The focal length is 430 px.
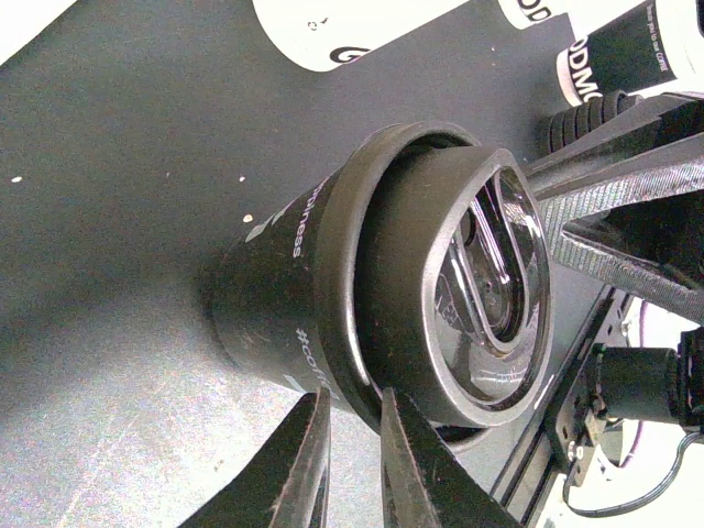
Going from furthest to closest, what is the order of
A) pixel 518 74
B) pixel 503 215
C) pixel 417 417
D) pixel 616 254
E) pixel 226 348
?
pixel 518 74 > pixel 226 348 > pixel 616 254 > pixel 503 215 > pixel 417 417

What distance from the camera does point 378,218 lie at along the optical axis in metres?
0.096

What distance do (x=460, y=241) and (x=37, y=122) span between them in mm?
140

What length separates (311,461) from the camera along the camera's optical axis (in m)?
0.069

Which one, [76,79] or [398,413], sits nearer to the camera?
[398,413]

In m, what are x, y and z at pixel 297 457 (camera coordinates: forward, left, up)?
(0.065, 0.008, -0.029)

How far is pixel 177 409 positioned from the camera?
0.518 feet

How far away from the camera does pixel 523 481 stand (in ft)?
1.000

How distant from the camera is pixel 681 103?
0.151 m

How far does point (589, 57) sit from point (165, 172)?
17.03 inches

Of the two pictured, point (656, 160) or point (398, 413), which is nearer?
point (398, 413)

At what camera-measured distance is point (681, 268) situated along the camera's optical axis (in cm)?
14.5

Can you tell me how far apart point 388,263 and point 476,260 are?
3.7 centimetres

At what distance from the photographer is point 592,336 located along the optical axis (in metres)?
0.404

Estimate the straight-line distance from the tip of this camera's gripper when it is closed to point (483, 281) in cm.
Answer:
5.0

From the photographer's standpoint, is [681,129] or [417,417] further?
[681,129]

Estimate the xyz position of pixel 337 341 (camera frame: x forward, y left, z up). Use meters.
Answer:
(0.090, 0.003, -0.016)

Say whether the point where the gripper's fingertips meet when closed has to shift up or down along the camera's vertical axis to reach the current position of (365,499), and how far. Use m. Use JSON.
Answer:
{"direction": "down", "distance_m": 0.081}

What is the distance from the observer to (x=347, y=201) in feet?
0.302

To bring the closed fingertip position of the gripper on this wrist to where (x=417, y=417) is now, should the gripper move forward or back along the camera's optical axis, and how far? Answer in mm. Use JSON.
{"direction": "back", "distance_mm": 18}

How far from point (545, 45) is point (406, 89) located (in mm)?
253

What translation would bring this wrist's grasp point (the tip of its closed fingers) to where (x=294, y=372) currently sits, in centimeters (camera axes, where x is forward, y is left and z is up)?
(2.1, 1.7, 0.4)

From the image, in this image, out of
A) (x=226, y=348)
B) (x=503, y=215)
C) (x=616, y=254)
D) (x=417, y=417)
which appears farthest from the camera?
(x=226, y=348)

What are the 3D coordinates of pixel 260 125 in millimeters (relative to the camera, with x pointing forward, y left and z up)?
(197, 43, 64)

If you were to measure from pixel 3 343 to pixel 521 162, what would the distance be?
36.2cm

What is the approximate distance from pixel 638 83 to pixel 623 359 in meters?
0.263

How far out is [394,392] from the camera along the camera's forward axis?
90 mm
